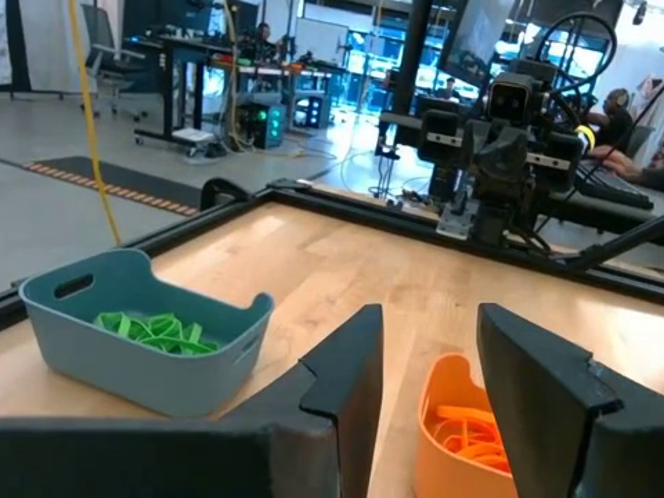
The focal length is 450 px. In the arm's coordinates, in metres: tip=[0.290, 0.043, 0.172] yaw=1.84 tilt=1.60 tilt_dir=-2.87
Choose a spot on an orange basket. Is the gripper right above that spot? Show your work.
Orange basket: at (450, 476)
Where the gripper would land: below the image
Offset right in the image ≈ 0.050 m
Offset up in the image ≈ 0.094 m
Image right, in the arm's axes = (cos(yaw), sin(yaw)) = (cos(1.84), sin(1.84)) = (-0.266, 0.964)
Image up, in the arm's axes = (-sin(yaw), cos(yaw)) = (-0.964, -0.266)
Move = offset right * image right + offset up * image up = 0.050 * (-0.266, 0.964) + 0.094 * (-0.964, -0.266) = (-0.104, 0.023) m
Goal = tip + move = (0.290, 0.043) + (-0.104, 0.023) = (0.186, 0.066) m
Length of the move = sqrt((-0.104)^2 + 0.023^2) = 0.107 m
Lined up (within 0.02 m)? 0.107 >= 0.02, so no
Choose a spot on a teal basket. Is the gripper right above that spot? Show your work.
Teal basket: at (180, 385)
Where the gripper would land: below the image
Offset right in the image ≈ -0.113 m
Offset up in the image ≈ 0.135 m
Image right, in the arm's axes = (cos(yaw), sin(yaw)) = (cos(1.84), sin(1.84)) = (-0.266, 0.964)
Image up, in the arm's axes = (-sin(yaw), cos(yaw)) = (-0.964, -0.266)
Move = offset right * image right + offset up * image up = -0.113 * (-0.266, 0.964) + 0.135 * (-0.964, -0.266) = (-0.100, -0.145) m
Goal = tip + move = (0.290, 0.043) + (-0.100, -0.145) = (0.190, -0.102) m
Length of the move = sqrt((-0.100)^2 + (-0.145)^2) = 0.176 m
Lined up (within 0.02 m)? 0.176 >= 0.02, so no
